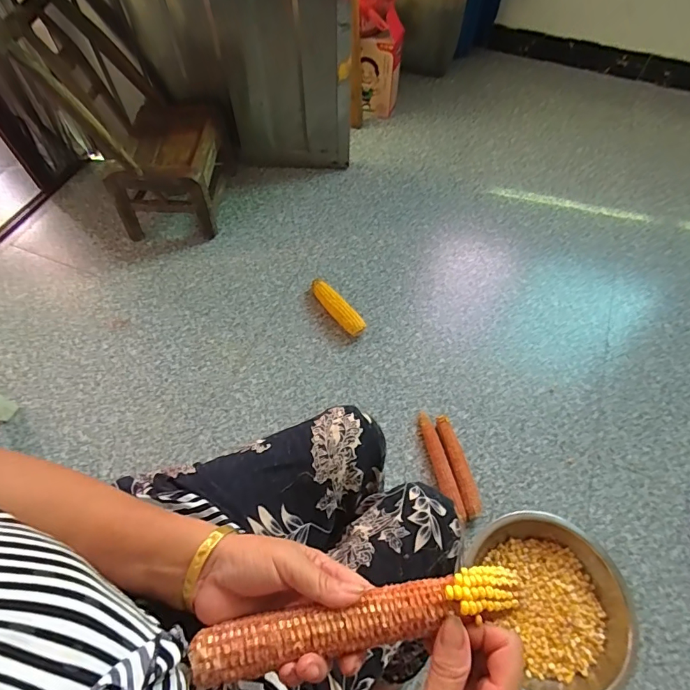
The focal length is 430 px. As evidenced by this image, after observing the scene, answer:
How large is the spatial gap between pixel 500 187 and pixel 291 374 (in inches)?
37.38

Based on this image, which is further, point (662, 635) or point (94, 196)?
point (94, 196)

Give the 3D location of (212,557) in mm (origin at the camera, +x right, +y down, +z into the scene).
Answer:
(-91, 145, 293)

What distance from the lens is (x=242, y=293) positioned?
3.662 ft

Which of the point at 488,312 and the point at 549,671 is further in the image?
the point at 488,312

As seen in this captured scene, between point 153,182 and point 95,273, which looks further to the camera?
point 95,273

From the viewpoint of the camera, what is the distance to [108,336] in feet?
3.391

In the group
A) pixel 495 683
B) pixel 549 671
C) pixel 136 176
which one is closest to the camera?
pixel 495 683

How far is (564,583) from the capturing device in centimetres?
77.4

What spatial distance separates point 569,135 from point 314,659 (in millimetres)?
1830

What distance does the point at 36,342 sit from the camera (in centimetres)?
101.4

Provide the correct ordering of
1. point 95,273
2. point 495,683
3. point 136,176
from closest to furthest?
point 495,683 → point 136,176 → point 95,273

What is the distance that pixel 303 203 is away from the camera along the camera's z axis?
1315mm

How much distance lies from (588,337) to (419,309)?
0.431 metres

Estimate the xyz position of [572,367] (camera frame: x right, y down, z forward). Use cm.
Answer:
(55.6, 5.4, 104.4)

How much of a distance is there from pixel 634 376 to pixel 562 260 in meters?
0.382

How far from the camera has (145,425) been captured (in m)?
0.929

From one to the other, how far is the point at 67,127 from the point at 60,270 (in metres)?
0.429

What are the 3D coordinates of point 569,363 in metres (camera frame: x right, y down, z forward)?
(0.548, 0.046, 1.047)

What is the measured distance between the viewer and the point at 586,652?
720 mm

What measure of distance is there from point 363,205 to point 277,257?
1.111 ft

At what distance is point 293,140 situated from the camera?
4.360 ft

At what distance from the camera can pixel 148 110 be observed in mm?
1105
